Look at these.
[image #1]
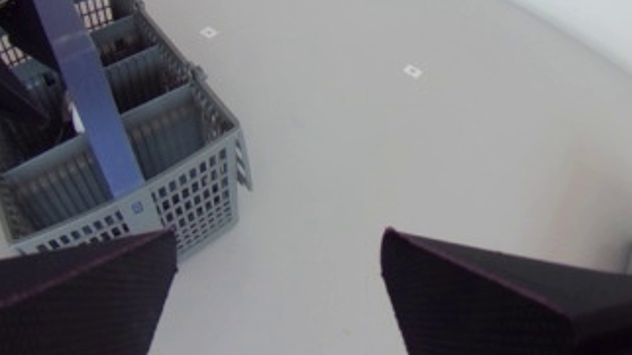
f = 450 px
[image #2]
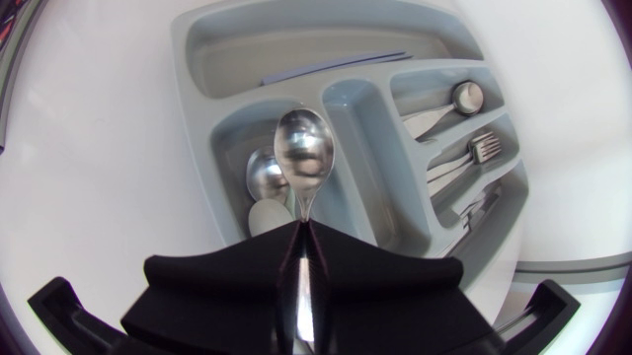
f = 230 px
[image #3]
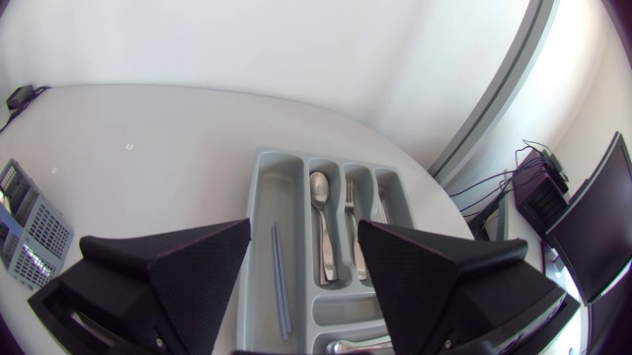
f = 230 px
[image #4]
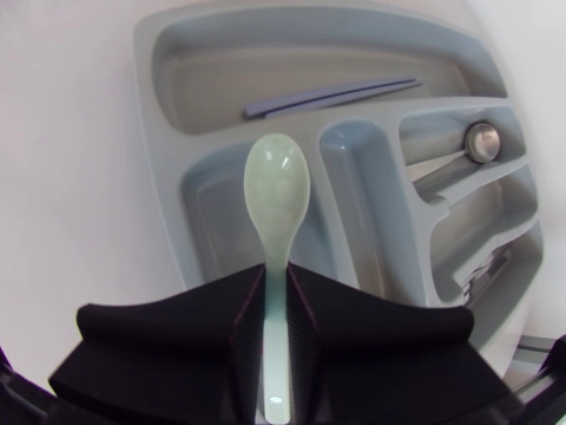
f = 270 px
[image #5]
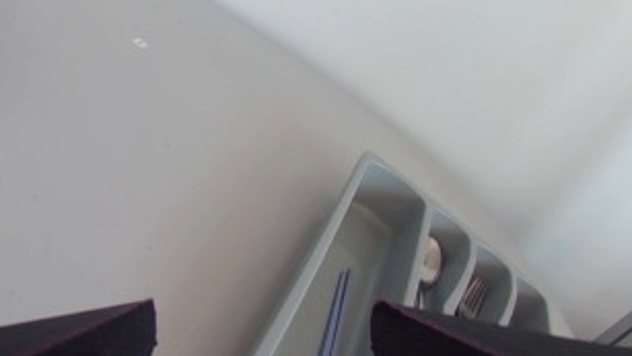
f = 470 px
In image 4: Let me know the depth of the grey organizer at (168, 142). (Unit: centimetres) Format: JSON {"estimate_cm": 10.7}
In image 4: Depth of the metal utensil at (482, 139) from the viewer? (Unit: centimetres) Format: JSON {"estimate_cm": 22.1}
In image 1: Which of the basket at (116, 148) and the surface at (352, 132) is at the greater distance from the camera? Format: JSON {"estimate": "surface at (352, 132)"}
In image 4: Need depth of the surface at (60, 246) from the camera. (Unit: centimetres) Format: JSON {"estimate_cm": 11.1}
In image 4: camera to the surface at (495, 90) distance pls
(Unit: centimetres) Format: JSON {"estimate_cm": 20.9}
